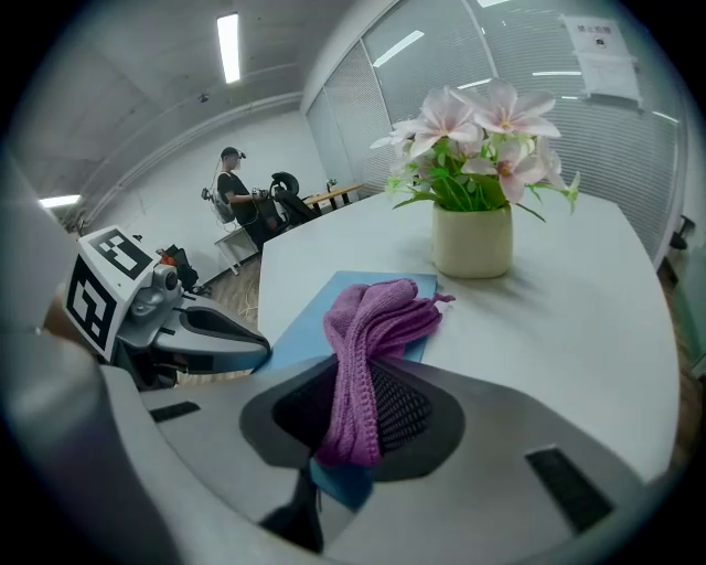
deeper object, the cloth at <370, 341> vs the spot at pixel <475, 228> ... the spot at pixel <475, 228>
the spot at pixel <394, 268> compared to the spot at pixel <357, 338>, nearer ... the spot at pixel <357, 338>
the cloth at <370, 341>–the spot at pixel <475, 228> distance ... 151 millimetres
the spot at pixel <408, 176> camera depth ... 171 millimetres
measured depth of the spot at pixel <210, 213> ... 2636 millimetres
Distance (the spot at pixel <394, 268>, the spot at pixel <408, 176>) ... 125 millimetres
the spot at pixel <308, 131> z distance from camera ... 2937 millimetres
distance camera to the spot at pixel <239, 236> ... 3097 millimetres
